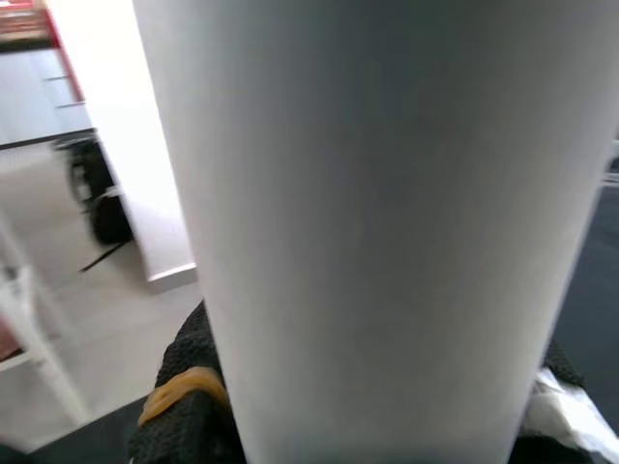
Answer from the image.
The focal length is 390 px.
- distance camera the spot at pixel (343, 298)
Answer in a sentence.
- The depth is 4.6 cm.
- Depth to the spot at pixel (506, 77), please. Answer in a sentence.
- That's 3.5 cm.
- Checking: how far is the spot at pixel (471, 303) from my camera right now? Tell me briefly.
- Maybe 4.6 cm.
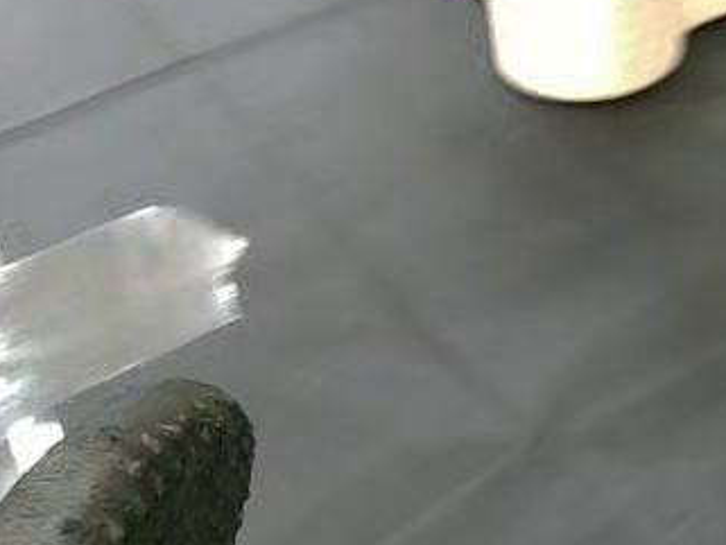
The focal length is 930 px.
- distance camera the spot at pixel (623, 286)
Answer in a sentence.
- The depth is 20.8 cm.
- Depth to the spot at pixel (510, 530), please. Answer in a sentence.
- That's 16.6 cm.
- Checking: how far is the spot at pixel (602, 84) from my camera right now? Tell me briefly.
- Maybe 25.5 cm.
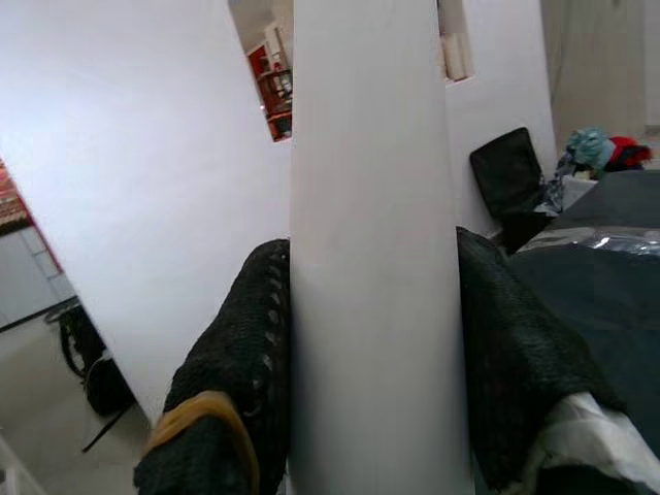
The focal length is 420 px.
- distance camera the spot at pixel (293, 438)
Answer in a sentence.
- The depth is 7.2 cm.
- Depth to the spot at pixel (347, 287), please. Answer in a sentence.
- That's 7.1 cm.
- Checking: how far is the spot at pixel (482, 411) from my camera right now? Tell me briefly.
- Maybe 6.6 cm.
